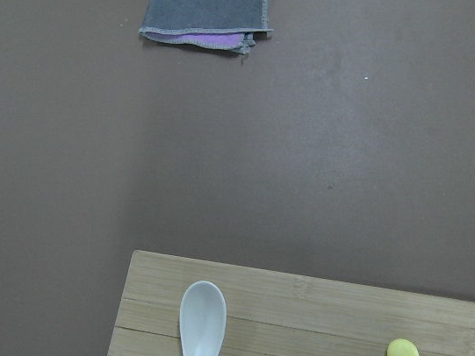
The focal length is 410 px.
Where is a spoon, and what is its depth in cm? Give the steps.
Position in the image: (204, 307)
Endpoints: (182, 344), (221, 344)
Apparent span = 221 - 182 = 39 px
Real span ≈ 3.0 cm
Distance = focal length × real span / apparent span = 410 × 3.0 / 39 = 31.5 cm
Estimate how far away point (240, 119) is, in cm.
39.9
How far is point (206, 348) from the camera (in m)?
0.30
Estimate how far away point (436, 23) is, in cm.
42.2
